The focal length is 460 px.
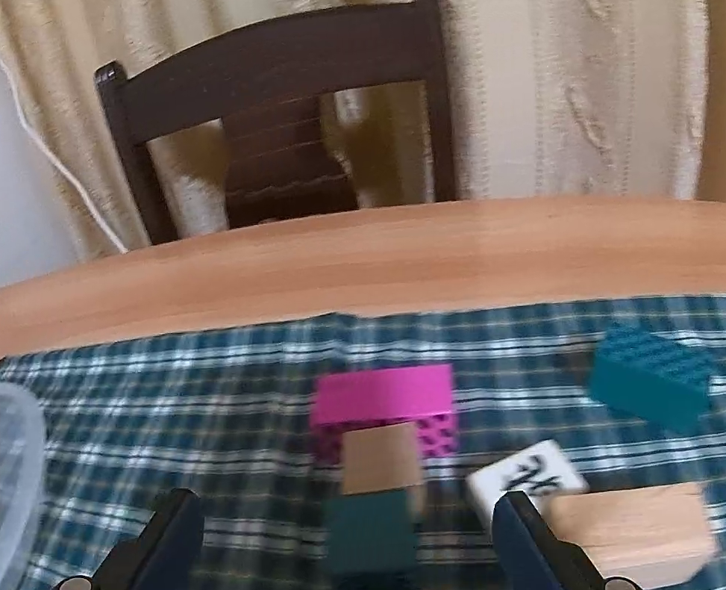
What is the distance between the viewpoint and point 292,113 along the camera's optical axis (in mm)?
452

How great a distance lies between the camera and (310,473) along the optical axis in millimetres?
189

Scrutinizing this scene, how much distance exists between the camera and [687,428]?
6.60 inches

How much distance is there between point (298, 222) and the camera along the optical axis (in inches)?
16.87

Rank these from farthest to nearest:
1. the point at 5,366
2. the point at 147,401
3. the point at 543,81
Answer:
the point at 543,81
the point at 5,366
the point at 147,401

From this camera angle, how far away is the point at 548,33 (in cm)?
40.7

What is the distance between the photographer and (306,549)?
0.158m

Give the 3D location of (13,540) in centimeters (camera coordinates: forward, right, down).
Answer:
(13.7, -15.6, 10.1)

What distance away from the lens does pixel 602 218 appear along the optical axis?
0.355 metres

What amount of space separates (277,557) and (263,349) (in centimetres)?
13.2

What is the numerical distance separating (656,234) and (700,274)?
0.061m

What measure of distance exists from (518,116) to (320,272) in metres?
0.290

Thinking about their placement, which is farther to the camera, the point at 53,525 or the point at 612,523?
the point at 53,525

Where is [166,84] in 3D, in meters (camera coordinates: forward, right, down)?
(0.444, -0.212, -0.245)

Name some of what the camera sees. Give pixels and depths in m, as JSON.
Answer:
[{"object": "teal cube", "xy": [371, 531], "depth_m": 0.135}]

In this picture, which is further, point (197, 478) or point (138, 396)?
point (138, 396)

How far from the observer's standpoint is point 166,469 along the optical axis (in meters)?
0.203

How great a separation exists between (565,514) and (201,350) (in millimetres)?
226
